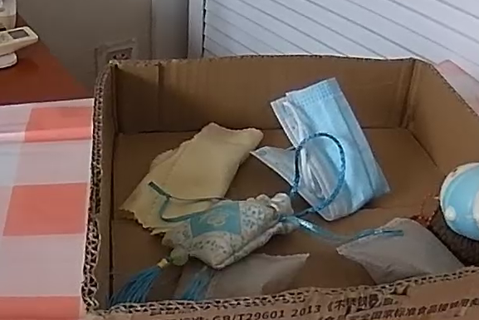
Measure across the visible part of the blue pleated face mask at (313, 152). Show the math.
True span ~ 8.5 cm
Endpoints: (285, 96), (345, 215)
Span in pixels = sqrt((345 - 285)**2 + (215 - 96)**2) = 133 px
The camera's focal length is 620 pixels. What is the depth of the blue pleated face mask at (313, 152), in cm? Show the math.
Depth = focal length * true span / span in pixels = 620 * 8.5 / 133 = 39.6 cm
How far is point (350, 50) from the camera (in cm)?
77.3
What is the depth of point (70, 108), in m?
0.53
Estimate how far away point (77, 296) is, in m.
0.36
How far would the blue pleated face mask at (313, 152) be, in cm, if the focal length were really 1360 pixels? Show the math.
Depth = focal length * true span / span in pixels = 1360 * 8.5 / 133 = 86.9 cm
